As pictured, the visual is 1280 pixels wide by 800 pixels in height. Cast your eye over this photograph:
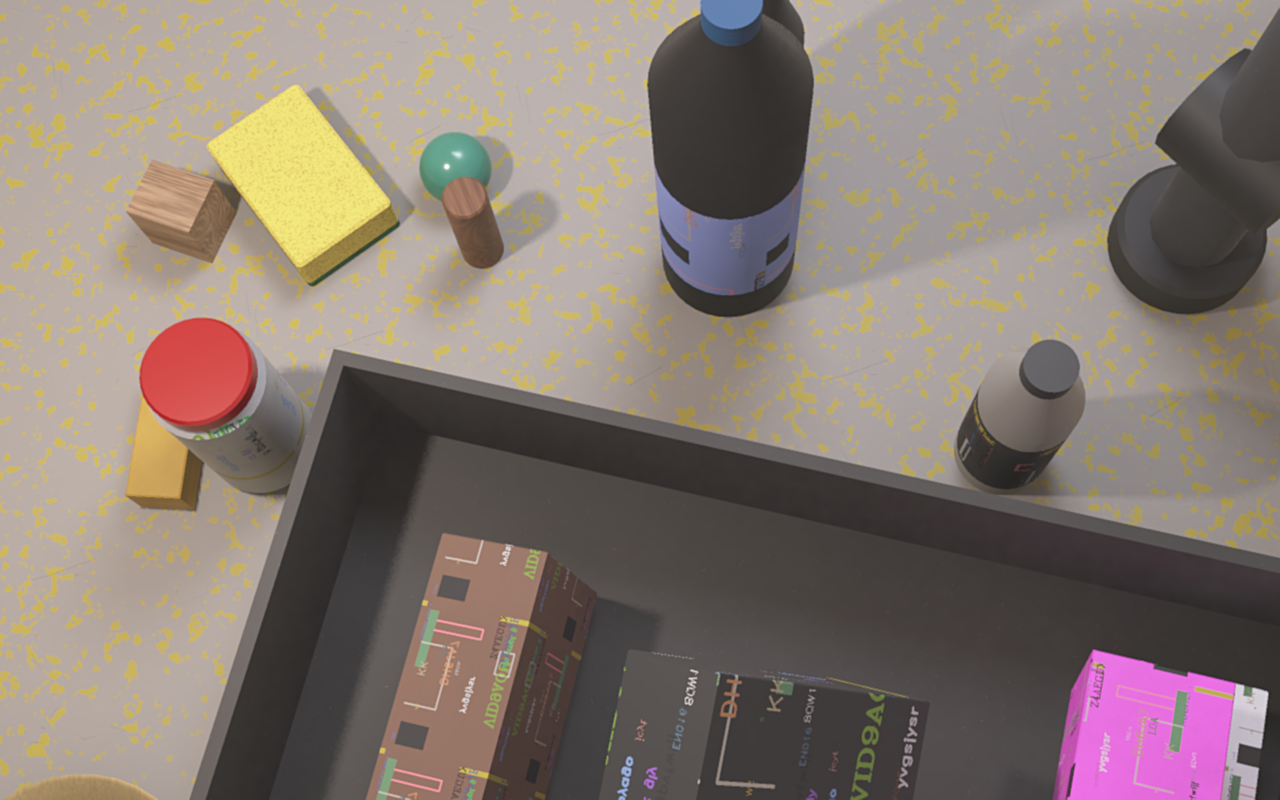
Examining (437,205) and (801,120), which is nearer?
(801,120)

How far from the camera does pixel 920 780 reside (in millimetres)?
945

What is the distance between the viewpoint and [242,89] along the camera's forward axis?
3.654 ft

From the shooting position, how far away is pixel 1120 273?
1.029m

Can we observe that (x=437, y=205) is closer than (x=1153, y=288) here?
No

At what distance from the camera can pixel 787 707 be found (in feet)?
2.398

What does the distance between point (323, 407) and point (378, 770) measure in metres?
0.207

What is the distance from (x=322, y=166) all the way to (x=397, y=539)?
0.833 feet

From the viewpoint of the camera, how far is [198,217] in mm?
1032

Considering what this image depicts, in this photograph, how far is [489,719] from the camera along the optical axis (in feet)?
2.831

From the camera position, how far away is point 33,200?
109.5 centimetres

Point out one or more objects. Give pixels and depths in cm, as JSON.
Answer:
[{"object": "ball", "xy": [453, 162], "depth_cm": 103.6}, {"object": "cylinder", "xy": [473, 222], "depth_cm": 99.2}]

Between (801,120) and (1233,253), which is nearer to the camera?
(801,120)

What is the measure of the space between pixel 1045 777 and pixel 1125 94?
18.21 inches

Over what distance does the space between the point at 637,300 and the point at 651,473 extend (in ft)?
0.431

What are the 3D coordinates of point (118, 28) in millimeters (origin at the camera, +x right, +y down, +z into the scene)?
(-373, -266, 1134)

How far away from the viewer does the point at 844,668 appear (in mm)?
967

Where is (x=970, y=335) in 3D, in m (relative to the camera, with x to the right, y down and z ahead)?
(0.215, -0.042, 1.032)
